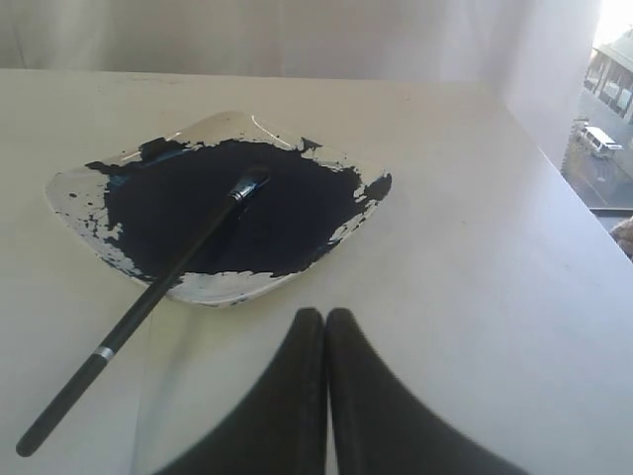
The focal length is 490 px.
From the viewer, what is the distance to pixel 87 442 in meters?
0.260

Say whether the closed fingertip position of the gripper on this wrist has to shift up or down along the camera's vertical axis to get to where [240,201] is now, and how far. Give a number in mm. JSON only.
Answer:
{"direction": "up", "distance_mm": 47}

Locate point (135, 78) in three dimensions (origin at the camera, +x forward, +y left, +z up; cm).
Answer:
(70.0, 25.8, 19.6)

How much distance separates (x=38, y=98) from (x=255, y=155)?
1.074 ft

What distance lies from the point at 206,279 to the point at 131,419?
4.27 inches

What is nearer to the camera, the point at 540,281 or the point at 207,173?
the point at 540,281

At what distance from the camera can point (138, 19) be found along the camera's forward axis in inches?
29.33

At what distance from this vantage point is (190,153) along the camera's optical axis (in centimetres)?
50.6

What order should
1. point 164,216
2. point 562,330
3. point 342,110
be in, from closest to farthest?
point 562,330, point 164,216, point 342,110

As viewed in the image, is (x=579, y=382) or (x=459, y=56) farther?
(x=459, y=56)

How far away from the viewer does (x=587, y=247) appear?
0.417m

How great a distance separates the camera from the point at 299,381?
85 mm

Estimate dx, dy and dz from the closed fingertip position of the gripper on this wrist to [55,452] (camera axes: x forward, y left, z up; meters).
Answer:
(0.135, 0.136, -0.089)

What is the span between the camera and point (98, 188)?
17.33 inches

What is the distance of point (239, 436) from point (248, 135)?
482mm

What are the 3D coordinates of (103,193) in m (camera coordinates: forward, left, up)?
(0.438, 0.190, 0.020)

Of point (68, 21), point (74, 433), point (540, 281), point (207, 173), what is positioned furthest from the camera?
point (68, 21)

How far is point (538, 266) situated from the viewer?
394 mm

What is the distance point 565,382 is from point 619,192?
1.893m

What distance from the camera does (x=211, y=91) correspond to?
0.672 metres

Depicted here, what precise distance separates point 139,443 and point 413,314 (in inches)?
7.48

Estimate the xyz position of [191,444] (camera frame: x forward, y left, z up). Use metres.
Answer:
(0.261, 0.066, -0.121)

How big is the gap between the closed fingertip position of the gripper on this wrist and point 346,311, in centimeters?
22.3

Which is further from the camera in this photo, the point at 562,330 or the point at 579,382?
the point at 562,330

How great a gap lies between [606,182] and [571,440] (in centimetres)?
197.1

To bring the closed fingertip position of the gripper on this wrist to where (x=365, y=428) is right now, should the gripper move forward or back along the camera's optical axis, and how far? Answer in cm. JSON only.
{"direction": "back", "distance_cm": 5.1}

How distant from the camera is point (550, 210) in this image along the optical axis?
46.3 cm
